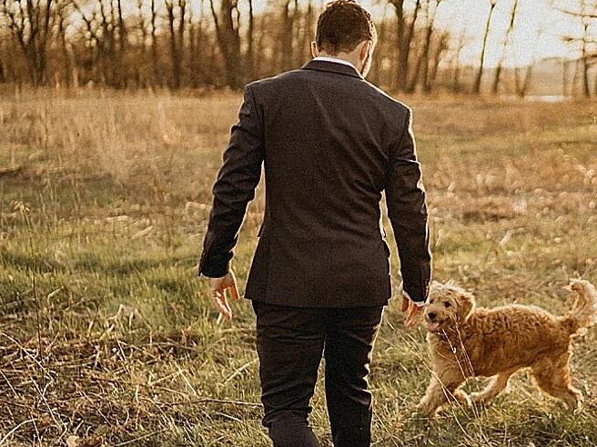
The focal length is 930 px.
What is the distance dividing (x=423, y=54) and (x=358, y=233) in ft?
42.3

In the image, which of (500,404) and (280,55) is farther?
(280,55)

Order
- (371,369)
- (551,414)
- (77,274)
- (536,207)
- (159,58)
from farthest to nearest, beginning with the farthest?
(159,58), (536,207), (77,274), (371,369), (551,414)

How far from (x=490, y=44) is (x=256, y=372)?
11699 millimetres

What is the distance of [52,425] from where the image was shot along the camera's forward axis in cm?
452

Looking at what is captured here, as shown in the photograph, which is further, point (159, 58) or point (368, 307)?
point (159, 58)

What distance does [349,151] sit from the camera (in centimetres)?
292

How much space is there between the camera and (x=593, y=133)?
13.9 meters

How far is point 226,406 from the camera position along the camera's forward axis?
4.61m

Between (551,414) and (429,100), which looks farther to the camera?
(429,100)

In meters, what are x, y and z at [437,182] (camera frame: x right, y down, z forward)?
(1.54, -0.46, 10.31)

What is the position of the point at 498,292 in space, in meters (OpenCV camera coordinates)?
(1.41, 0.49, 6.51)

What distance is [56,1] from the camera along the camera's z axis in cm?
1141

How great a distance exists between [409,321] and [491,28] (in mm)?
12812

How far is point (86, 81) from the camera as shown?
11557 millimetres

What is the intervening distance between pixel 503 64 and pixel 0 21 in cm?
846

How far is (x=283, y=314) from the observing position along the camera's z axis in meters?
3.01

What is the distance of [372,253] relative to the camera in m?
3.01

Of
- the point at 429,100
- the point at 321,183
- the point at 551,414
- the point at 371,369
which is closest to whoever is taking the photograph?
the point at 321,183

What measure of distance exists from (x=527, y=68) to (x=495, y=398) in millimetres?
12492

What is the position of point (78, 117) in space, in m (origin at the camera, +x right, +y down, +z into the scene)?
(-2.31, -1.14, 10.47)

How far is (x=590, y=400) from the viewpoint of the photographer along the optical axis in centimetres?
448

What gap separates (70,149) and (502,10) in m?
8.00
